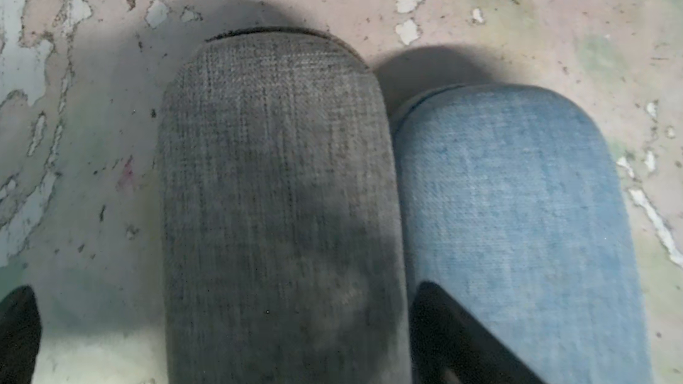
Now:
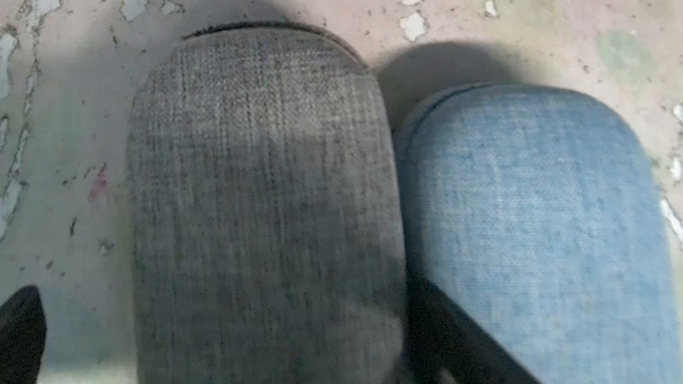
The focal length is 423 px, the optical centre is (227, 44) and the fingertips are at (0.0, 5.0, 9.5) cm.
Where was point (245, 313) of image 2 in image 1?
[261, 279]
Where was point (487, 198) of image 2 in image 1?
[462, 187]
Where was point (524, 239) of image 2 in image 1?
[495, 221]
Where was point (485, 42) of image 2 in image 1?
[473, 46]
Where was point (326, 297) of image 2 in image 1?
[332, 266]
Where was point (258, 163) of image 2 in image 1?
[273, 148]
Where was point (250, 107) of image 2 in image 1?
[266, 100]
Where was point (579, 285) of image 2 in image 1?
[546, 259]
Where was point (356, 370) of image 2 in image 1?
[358, 331]
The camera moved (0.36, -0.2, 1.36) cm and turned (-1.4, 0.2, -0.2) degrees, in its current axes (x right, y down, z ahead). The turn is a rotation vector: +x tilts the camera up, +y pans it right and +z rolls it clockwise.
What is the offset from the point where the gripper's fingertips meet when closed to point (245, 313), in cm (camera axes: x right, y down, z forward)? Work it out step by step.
Same point in image 1: (261, 279)
Lens distortion: small
Corrected for the turn = (261, 279) rotated by (1.4, -0.2, 0.2) degrees = (258, 266)
Parallax in y = 266 − 313 = -47 px
Pixels from centre = 266 − 44 = 222 px
Depth = (focal length × move down − pixels from centre × move ahead) / parallax = (423 × (-0.2) − 222 × 1.36) / (-47) = (-84.6 − 301.92) / (-47) = -386.52 / (-47) = 8.2 cm
Right of the camera ≈ 0.4 cm
Down from the camera ≈ 4.9 cm
Offset = (right, down, depth) − fingertips = (0.4, 4.9, 8.2) − (0.0, 5.0, 9.5) = (0.4, -0.1, -1.3) cm
Between the fingers? yes
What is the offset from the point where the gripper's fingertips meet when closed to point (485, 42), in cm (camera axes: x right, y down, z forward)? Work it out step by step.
Same point in image 1: (473, 46)
Lens distortion: small
Corrected for the turn = (473, 46) rotated by (1.4, -0.2, 0.2) degrees = (471, 37)
Parallax in x = 471 − 485 = -14 px
Pixels from centre = 471 − 227 = 244 px
Depth = (focal length × move right − pixels from centre × move ahead) / parallax = (423 × 0.36 − 244 × 1.36) / (-14) = (152.28 − 331.84) / (-14) = -179.56 / (-14) = 12.8 cm
Right of the camera = (x − centre x) × depth / focal length = (485 − 227) × 12.8 / 423 = 7.8 cm
Down from the camera = (y − centre y) × depth / focal length = (42 − 44) × 12.8 / 423 = -0.1 cm
Offset = (right, down, depth) − fingertips = (7.8, -0.1, 12.8) − (0.0, 5.0, 9.5) = (7.8, -5.1, 3.3) cm
Between the fingers? no
